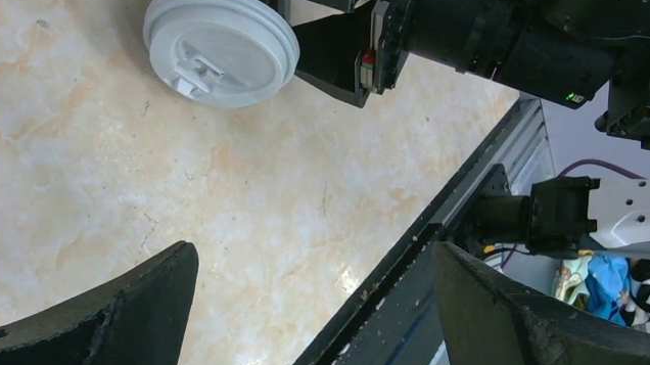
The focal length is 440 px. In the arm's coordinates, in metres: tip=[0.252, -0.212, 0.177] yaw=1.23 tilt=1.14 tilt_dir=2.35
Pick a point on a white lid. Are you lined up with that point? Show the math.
White lid: pixel (223, 44)
Where the gripper would land if lowered vertically: (128, 245)
Error right in the image ≈ 0.019 m
Error up in the image ≈ 0.109 m
Image right, in the arm's axes = (cos(yaw), sin(yaw)) = (cos(1.23), sin(1.23)) = (0.334, 0.942)
Image up, in the arm's axes = (-sin(yaw), cos(yaw)) = (-0.942, 0.334)
Move = error right * image right + error up * image up = 0.019 * (0.334, 0.942) + 0.109 * (-0.942, 0.334) = (-0.096, 0.054) m
Goal = tip + move = (0.252, -0.212) + (-0.096, 0.054) = (0.156, -0.158) m
Distance to move = sqrt((-0.096)^2 + 0.054^2) = 0.110 m
Lined up (within 0.02 m)? 0.110 >= 0.02, so no
